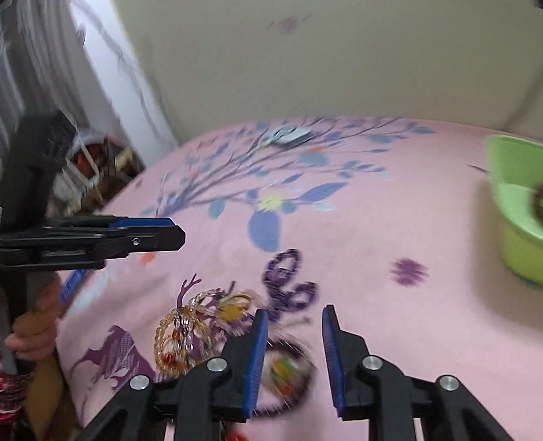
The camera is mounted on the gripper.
| measured depth of the spot at <308, 196> (centimetres) | 28.8 |
| deeper of the spot at <293, 214> and the spot at <400, 284> | spot at <293, 214> |
| farther from lens, the spot at <486, 241> or the spot at <169, 53> | spot at <169, 53> |
| camera depth of the spot at <328, 109> (centimetres) | 46.9 |
| the spot at <370, 287> depth (centimetres) | 17.2 |
